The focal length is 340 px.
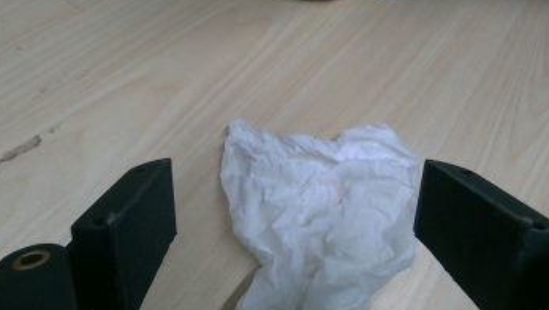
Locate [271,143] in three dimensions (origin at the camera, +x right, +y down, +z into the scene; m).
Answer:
(-0.002, -0.006, 0.172)

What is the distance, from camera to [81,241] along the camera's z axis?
0.210 feet

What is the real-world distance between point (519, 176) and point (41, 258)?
0.727 feet

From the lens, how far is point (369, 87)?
0.207 metres

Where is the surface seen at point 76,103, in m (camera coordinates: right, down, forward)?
(-0.101, -0.026, 0.172)

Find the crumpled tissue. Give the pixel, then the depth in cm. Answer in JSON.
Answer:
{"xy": [318, 220], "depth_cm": 16.3}

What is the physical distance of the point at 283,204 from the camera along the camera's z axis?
16.2cm

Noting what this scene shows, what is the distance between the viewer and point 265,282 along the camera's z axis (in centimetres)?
14.6

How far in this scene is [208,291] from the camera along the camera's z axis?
140 mm

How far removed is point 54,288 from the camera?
0.055 meters

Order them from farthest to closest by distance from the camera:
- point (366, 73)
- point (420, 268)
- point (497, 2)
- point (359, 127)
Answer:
1. point (497, 2)
2. point (366, 73)
3. point (359, 127)
4. point (420, 268)

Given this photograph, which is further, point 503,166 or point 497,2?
point 497,2

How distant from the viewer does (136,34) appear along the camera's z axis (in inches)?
7.85

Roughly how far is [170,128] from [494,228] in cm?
14.4

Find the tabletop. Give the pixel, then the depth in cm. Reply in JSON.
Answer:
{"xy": [49, 62], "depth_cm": 18.1}

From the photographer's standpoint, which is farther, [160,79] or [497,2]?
[497,2]

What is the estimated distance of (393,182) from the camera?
176 mm
